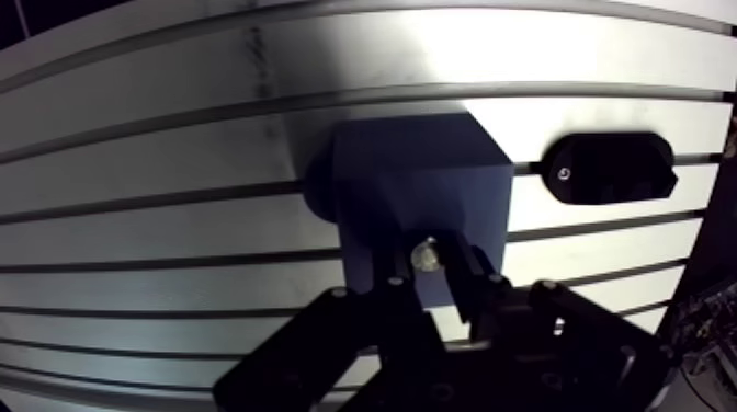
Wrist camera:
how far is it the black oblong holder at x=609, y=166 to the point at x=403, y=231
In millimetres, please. about 136 millimetres
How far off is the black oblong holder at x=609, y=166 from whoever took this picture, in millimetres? about 210 millimetres
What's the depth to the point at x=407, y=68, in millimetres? about 209 millimetres
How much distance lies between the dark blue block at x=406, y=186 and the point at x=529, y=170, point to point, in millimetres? about 118 millimetres
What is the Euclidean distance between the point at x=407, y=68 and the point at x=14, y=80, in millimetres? about 253 millimetres
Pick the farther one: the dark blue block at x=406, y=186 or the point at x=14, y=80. the point at x=14, y=80
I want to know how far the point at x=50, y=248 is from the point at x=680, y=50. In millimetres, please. about 471 millimetres
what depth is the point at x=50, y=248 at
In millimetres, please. about 267 millimetres
